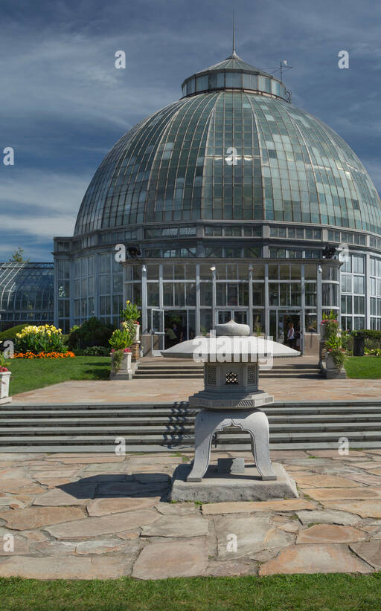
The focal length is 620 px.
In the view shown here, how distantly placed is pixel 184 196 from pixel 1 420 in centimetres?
3003

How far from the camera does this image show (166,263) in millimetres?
35690

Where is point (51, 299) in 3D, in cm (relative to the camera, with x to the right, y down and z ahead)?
(-1250, -40, 5806)

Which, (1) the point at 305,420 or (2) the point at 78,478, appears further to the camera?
(1) the point at 305,420

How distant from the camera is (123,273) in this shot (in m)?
43.7

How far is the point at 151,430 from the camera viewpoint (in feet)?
44.9

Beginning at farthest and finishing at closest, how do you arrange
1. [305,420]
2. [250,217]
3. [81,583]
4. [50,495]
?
[250,217], [305,420], [50,495], [81,583]

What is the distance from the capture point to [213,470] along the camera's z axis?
9.62 m

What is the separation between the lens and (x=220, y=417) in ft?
29.0

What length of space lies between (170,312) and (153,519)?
2939 cm

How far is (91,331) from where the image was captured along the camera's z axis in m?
36.4

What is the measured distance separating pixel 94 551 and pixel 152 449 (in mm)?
6333

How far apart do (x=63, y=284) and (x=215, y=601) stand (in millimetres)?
47488

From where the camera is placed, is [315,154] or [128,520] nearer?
[128,520]

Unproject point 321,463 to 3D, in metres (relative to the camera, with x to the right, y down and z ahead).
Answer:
(2.38, 2.85, 10.96)

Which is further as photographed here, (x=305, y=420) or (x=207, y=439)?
(x=305, y=420)

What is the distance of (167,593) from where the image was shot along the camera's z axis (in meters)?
5.13

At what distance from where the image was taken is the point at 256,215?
41720 mm

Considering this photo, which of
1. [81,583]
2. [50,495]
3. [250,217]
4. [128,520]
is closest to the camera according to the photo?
[81,583]

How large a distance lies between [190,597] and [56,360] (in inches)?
967

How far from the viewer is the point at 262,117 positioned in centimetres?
4625

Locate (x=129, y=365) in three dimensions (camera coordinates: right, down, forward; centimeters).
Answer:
(-223, 222, 2319)

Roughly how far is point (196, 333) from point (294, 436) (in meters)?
23.2
